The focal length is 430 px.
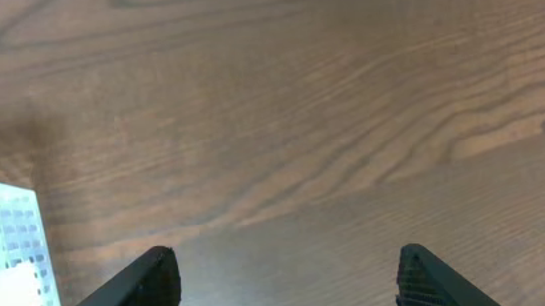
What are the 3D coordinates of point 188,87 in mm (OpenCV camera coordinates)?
(-84, -66, 430)

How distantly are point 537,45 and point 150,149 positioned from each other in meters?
0.412

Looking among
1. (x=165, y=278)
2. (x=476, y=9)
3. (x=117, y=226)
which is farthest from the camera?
(x=476, y=9)

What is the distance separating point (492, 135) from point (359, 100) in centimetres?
13.7

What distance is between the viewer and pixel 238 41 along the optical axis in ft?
1.431

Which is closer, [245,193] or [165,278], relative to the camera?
[165,278]

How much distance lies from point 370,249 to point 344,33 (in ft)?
0.708

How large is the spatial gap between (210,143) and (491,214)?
280 millimetres

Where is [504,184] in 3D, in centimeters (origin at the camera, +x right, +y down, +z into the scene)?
(22.8, 3.0, 42.0)

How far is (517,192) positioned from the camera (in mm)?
419

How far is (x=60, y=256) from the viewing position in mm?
409

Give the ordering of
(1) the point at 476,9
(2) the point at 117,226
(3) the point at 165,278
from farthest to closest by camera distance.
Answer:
(1) the point at 476,9
(2) the point at 117,226
(3) the point at 165,278

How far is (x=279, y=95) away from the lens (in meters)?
0.430

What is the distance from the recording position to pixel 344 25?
43.9 centimetres

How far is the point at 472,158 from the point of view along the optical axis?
0.423 metres

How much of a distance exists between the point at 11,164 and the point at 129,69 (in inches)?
5.66

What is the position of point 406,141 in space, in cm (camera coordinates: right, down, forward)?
(13.2, -1.2, 42.5)

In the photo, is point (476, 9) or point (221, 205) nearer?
point (221, 205)

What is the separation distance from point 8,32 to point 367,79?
370mm

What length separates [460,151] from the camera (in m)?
0.424

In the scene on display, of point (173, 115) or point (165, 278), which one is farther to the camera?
point (173, 115)

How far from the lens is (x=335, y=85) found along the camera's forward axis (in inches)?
16.98

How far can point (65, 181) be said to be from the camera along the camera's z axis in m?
0.418
